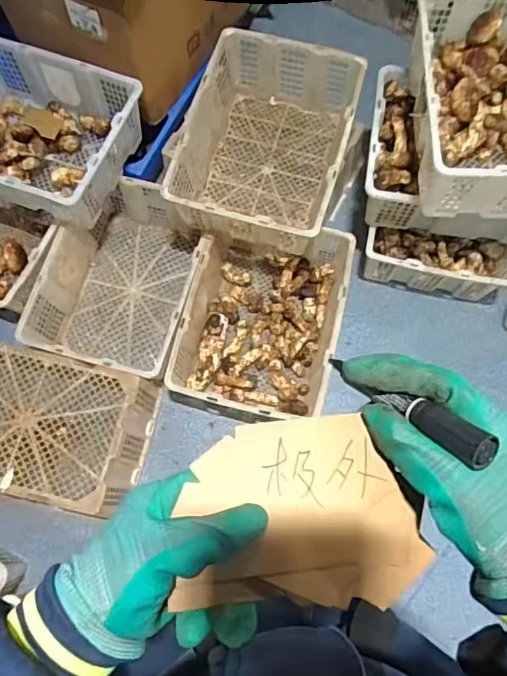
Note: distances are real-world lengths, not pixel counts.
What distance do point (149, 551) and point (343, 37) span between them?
166.3 cm

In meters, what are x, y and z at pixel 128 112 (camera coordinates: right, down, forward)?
(-0.273, -0.491, 1.102)

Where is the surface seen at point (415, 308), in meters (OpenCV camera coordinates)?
(0.421, -0.076, 1.312)

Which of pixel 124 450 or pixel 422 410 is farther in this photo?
pixel 124 450

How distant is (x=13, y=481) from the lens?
1.034 m

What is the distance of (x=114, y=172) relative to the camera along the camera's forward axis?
3.923ft

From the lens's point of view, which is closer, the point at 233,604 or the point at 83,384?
the point at 233,604

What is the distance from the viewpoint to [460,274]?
1.172m

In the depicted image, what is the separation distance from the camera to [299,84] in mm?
1201

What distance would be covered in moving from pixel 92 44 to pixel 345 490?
1.139 metres

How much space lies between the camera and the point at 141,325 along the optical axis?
1.279 m

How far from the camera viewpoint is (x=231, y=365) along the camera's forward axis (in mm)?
1205

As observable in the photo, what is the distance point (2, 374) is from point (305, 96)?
0.951 meters

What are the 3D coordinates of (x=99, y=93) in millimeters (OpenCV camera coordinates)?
(-356, -565, 1166)

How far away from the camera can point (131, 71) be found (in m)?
1.119

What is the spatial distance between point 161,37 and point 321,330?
776 mm

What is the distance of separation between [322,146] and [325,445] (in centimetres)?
106.8

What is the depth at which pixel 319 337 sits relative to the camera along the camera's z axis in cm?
123.2

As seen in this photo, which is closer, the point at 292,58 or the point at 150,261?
the point at 292,58

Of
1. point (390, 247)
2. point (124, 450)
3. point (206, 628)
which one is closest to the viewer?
point (206, 628)

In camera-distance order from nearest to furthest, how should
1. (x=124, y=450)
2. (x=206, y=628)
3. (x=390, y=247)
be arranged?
(x=206, y=628) → (x=124, y=450) → (x=390, y=247)

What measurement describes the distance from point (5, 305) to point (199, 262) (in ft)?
1.505

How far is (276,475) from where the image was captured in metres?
0.304
